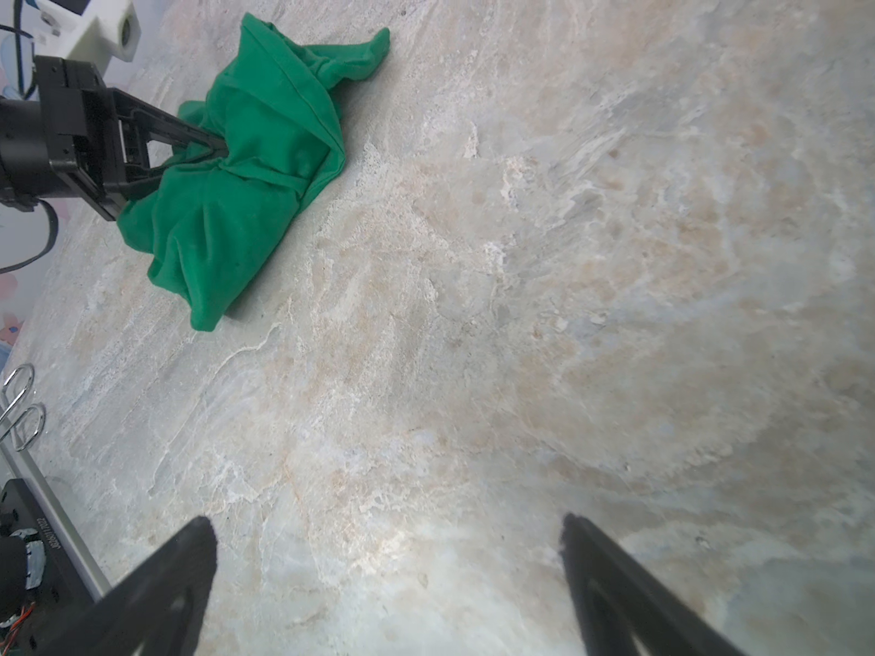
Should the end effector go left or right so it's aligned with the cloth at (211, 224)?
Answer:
left
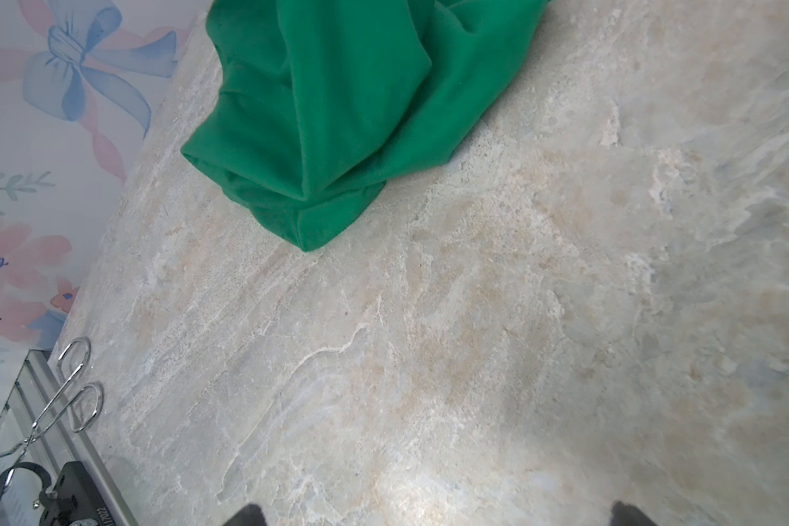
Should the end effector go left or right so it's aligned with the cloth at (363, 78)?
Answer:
left
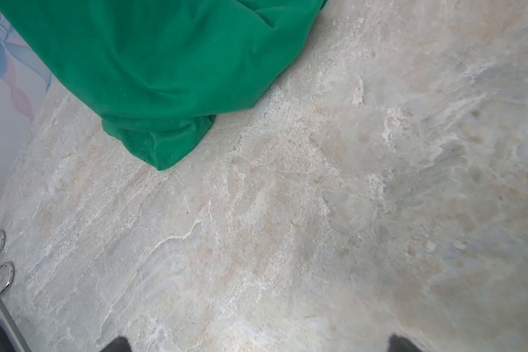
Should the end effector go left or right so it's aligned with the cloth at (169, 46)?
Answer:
left
